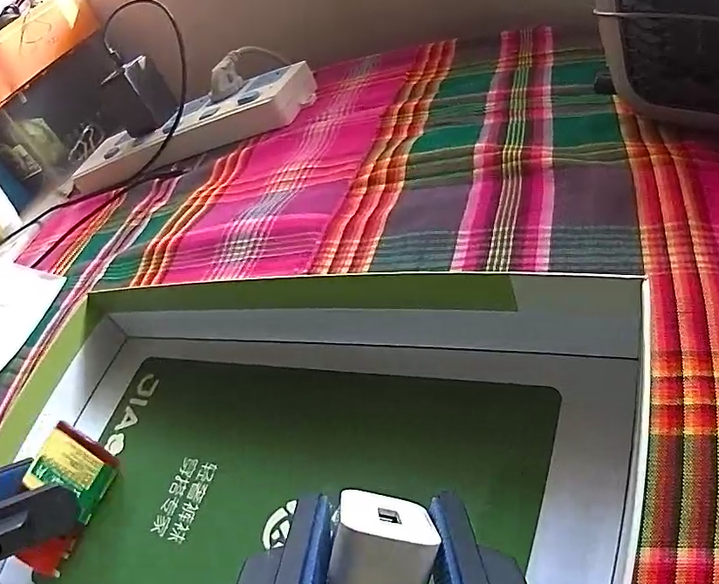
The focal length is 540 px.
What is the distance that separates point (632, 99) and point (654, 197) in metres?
0.065

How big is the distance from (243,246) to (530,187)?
0.145 m

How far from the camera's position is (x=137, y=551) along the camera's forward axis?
164mm

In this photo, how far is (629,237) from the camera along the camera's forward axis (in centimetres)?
18.9

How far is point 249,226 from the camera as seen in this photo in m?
0.286

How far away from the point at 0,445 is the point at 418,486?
0.603 ft

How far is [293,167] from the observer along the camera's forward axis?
33.0 cm

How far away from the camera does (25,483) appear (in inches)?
6.44

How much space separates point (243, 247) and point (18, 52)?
47.6cm

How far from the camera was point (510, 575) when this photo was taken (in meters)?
0.082

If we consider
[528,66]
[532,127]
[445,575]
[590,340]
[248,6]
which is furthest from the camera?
[248,6]

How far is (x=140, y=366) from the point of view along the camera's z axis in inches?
9.45

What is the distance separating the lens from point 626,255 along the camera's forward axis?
183 millimetres

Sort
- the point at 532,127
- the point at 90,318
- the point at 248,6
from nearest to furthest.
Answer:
1. the point at 90,318
2. the point at 532,127
3. the point at 248,6

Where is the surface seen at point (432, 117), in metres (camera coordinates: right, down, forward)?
(0.043, -0.108, 0.316)

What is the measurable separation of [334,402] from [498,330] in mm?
61

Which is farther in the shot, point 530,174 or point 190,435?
point 530,174

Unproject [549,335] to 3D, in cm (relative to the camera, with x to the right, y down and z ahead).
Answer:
(5.6, 1.2, 15.2)

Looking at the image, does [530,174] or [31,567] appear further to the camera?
[530,174]

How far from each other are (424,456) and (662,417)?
7.2 centimetres

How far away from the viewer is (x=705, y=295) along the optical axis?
0.514 feet

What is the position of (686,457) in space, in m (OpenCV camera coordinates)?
(0.090, 0.043, 0.123)

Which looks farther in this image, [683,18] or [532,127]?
[532,127]
